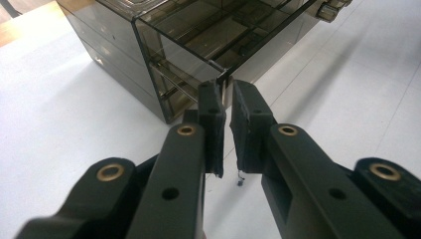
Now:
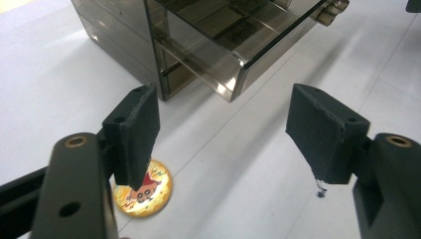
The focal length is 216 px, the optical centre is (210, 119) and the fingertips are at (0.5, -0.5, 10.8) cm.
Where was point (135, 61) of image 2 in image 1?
[136, 84]
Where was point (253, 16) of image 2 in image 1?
[259, 27]
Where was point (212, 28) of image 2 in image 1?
[215, 43]
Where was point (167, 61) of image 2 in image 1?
[167, 83]
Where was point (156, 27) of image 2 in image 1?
[152, 50]
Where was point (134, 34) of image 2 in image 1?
[129, 58]
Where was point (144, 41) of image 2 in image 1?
[139, 65]
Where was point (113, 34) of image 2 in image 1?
[112, 57]
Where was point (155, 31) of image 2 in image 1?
[149, 55]
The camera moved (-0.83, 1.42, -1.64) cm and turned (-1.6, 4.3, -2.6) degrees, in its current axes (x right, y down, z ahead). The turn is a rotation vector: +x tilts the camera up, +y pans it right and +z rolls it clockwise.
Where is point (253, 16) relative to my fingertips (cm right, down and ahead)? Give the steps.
In image 1: (259, 27)
Lens distortion: small
Corrected for the turn = (259, 27) rotated by (1.6, -4.3, 2.6) degrees = (247, 23)
Disparity in y = 23 − 16 = 7 px, too small to triangulate
Depth ≈ 24.2 cm
Right of the camera = (x − centre x) × depth / focal length = (253 − 210) × 24.2 / 216 = 4.8 cm
Down from the camera = (y − centre y) × depth / focal length = (16 − 119) × 24.2 / 216 = -11.5 cm
Offset = (right, down, depth) − fingertips = (4.8, -11.5, 24.2) − (0.5, -0.5, 10.8) = (4.3, -11.0, 13.4) cm
Would the fingertips close on that exact spot? no
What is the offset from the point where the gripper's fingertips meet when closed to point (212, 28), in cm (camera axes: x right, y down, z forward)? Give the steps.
In image 1: (215, 43)
Lens distortion: small
Corrected for the turn = (215, 43) rotated by (1.6, -4.3, 2.6) degrees = (202, 36)
Disparity in x = 202 − 212 = -10 px
Pixels from centre = 202 − 210 = -8 px
Depth = (focal length × move right − pixels from centre × move ahead) / disparity = (216 × (-0.83) − (-8) × (-1.64)) / (-10) = (-179.28 − 13.12) / (-10) = -192.4 / (-10) = 19.2 cm
Right of the camera = (x − centre x) × depth / focal length = (212 − 210) × 19.2 / 216 = 0.2 cm
Down from the camera = (y − centre y) × depth / focal length = (28 − 119) × 19.2 / 216 = -8.1 cm
Offset = (right, down, depth) − fingertips = (0.2, -8.1, 19.2) − (0.5, -0.5, 10.8) = (-0.3, -7.6, 8.4) cm
Would the fingertips close on that exact spot? no
